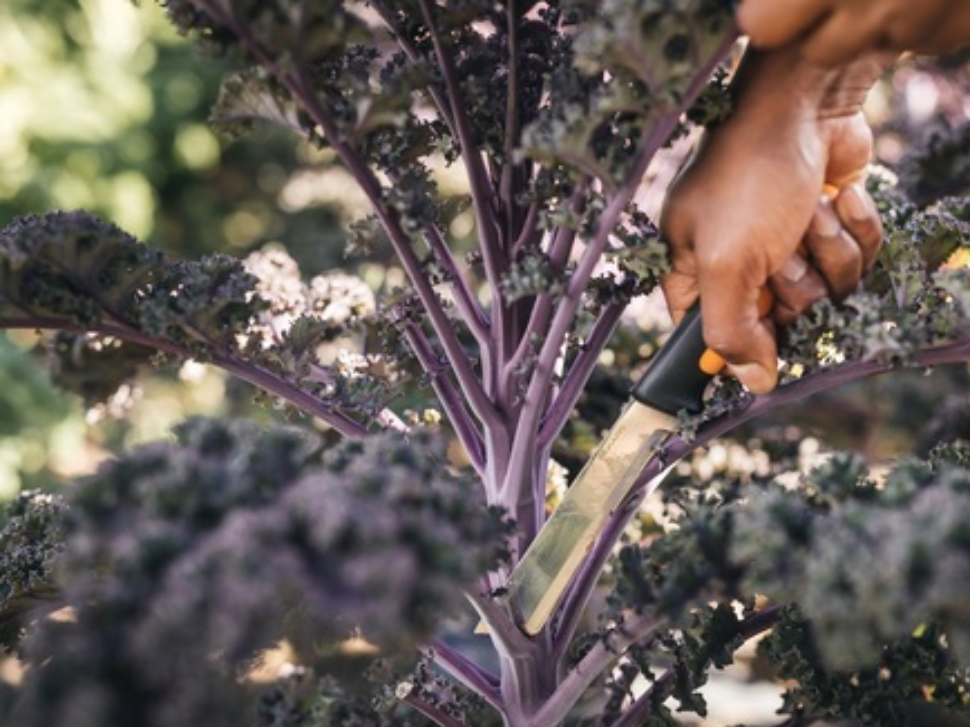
### Is the breadth of the black knife handle smaller than 2 inches? Yes or no?
yes

